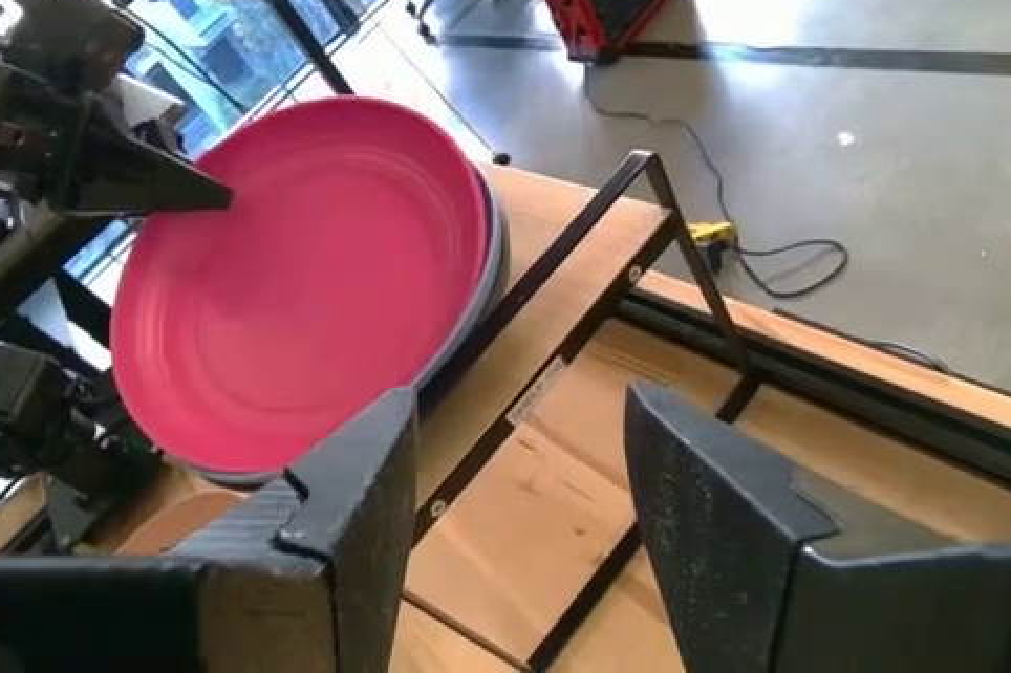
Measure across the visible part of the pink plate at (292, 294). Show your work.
Actual span: about 19.5 cm
Edges: (120, 390), (468, 164)
Span in the image = sqrt((468 - 120)^2 + (390 - 164)^2) = 415 px
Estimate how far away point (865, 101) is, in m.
1.696
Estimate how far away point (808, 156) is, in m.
1.673
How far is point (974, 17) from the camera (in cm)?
169.6
